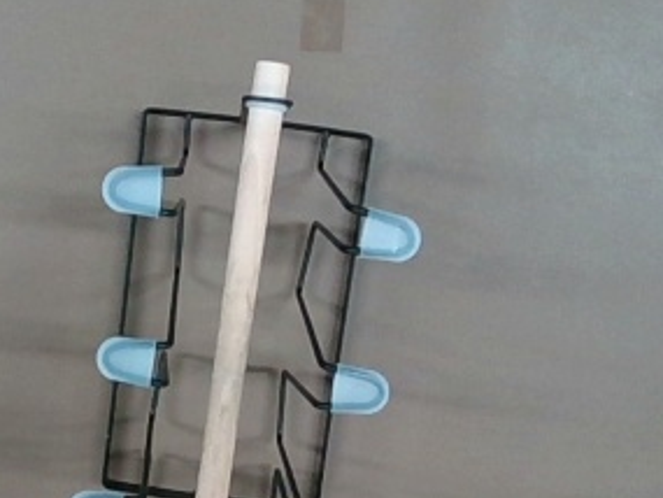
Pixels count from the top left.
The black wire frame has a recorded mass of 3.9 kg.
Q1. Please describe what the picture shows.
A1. The picture shows a black wire rack with light blue rounded tips along its sides and a pale rod running through a ring at its top, set against a plain greyish-brown surface.

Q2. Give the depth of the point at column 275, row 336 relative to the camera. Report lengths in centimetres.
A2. The point at column 275, row 336 lies at roughly 53.1 cm from the camera.

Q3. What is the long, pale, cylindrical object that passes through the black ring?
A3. It is a rod that appears to be made of wood.

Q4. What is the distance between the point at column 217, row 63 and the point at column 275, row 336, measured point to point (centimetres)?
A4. The actual distance between the point at column 217, row 63 and the point at column 275, row 336 is close to 15.9 cm.

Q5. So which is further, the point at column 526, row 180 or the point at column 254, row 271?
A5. Of the pair the point at column 526, row 180 and the point at column 254, row 271, the one farther out is the point at column 526, row 180.

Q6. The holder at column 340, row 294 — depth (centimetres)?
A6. From where the picture was taken, the holder at column 340, row 294 is about 53.2 cm away.

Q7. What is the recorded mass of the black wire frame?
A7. 3.9 kg

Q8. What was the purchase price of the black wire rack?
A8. The price of the rack cannot be determined from the photo.

